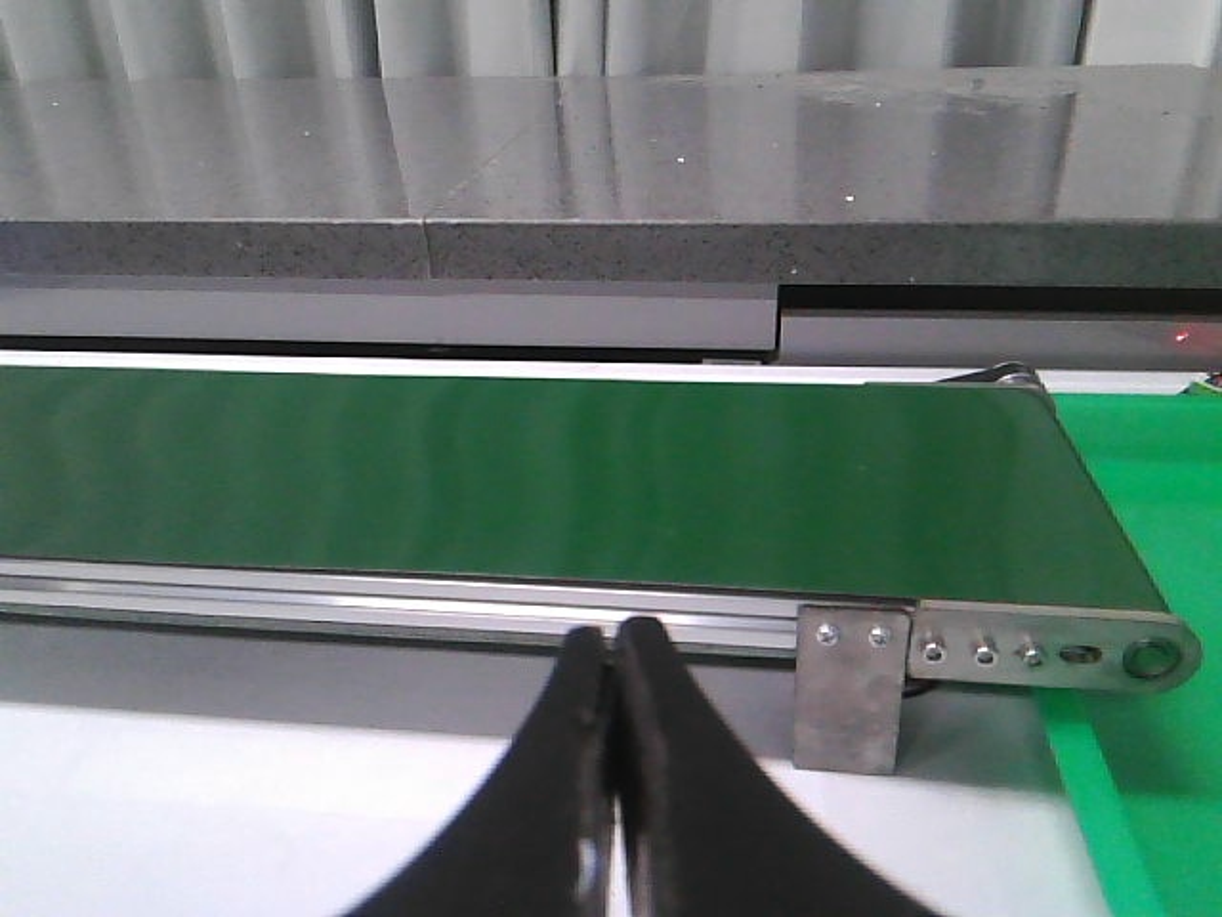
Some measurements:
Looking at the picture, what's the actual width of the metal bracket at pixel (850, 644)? 32 millimetres
